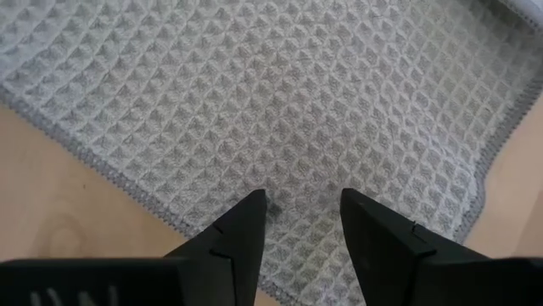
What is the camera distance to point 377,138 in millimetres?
115

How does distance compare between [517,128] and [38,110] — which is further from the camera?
[517,128]

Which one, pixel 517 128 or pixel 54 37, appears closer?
pixel 54 37

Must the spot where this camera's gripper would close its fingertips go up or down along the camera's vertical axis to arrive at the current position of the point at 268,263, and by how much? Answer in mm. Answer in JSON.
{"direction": "down", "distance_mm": 23}

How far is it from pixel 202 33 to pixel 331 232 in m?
0.094

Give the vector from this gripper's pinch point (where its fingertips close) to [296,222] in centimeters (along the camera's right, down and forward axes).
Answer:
(-0.1, 0.8, 0.1)

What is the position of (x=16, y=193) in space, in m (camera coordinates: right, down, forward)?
(-0.095, 0.014, 0.100)

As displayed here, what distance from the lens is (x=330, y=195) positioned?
11.3 centimetres

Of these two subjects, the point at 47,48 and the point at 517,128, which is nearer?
the point at 47,48

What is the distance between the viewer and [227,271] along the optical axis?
66mm

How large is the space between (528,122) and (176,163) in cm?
15.4

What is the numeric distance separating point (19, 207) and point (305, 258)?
109 millimetres

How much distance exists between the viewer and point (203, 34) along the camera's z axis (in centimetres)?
10.7

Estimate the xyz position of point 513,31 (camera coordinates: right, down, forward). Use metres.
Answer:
(0.108, -0.056, 0.122)

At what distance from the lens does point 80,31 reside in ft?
0.334

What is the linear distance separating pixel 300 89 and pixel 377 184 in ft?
0.168

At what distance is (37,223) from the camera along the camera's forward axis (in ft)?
0.330

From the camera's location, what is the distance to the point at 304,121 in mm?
112

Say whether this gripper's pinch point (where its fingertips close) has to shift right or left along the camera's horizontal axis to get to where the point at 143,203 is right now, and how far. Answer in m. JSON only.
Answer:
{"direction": "left", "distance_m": 0.060}

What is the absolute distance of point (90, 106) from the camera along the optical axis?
10.2cm

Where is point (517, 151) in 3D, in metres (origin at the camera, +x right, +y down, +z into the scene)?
(0.110, -0.002, 0.122)

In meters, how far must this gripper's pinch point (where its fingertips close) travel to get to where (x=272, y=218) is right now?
0.012

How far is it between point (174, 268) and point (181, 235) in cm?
7.0

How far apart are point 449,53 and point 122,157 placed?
0.473 ft

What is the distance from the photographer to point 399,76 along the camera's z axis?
0.118m
